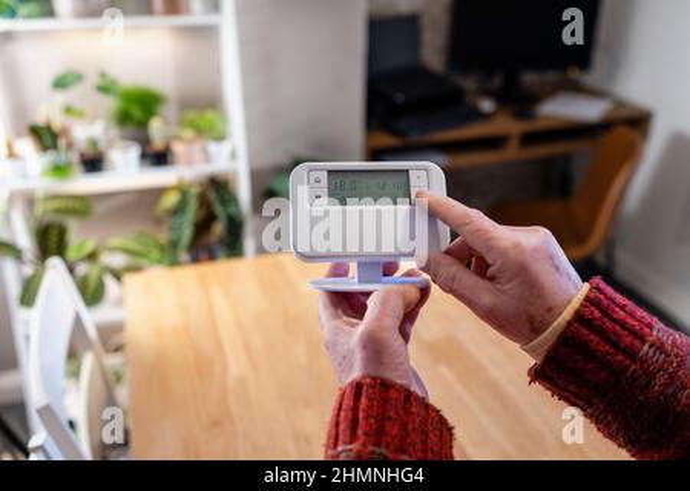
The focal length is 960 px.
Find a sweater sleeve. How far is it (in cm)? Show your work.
Position in the image: (385, 425)
Endpoints: (331, 416), (451, 434)
Size in pixels = √((451 − 331)² + (434 − 416)²) = 121 px
Physical size ≈ 11.0 cm
Distance = focal length × physical size / size in pixels = 960 × 11.0 / 121 = 87.3 cm
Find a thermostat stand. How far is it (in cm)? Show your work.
Position in the image: (367, 280)
Endpoints: (312, 283), (425, 278)
Size in pixels = √((425 − 312)² + (283 − 278)²) = 113 px
Physical size ≈ 10.2 cm
Distance = focal length × physical size / size in pixels = 960 × 10.2 / 113 = 86.7 cm
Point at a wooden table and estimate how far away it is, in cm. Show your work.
Position in the image: (285, 379)
Endpoints: (129, 347), (621, 453)
Size in pixels = √((621 − 129)² + (453 − 347)²) = 503 px
Physical size ≈ 65.4 cm
Distance = focal length × physical size / size in pixels = 960 × 65.4 / 503 = 124.8 cm
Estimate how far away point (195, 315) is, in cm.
138.4
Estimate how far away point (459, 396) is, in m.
1.21
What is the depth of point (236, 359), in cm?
129.5
